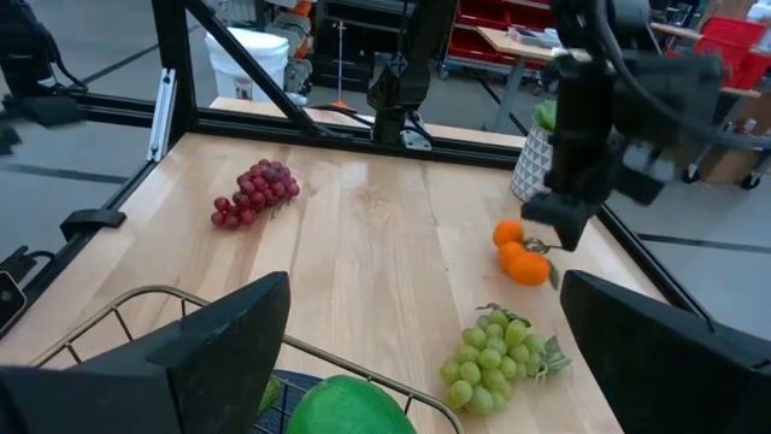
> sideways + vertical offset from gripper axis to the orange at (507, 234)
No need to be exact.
Right by 0.15 m and down by 0.14 m.
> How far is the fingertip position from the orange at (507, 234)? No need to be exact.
Approx. 0.43 m.
